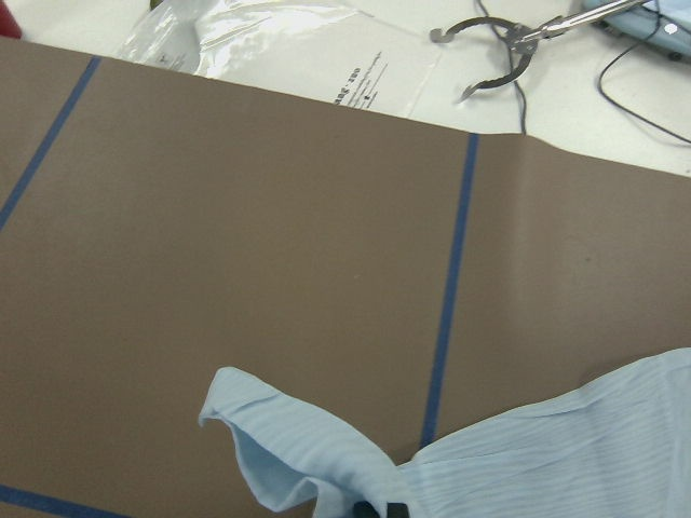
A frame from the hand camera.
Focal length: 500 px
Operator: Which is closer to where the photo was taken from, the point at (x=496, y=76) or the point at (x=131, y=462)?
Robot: the point at (x=131, y=462)
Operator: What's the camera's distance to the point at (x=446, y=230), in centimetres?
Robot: 46.4 centimeters
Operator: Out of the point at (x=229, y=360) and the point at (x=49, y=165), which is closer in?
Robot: the point at (x=229, y=360)
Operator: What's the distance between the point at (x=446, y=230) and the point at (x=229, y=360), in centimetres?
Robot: 22.4 centimeters
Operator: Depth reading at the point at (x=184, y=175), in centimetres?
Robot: 47.1 centimeters
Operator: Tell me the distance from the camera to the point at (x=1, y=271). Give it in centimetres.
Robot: 42.2 centimeters
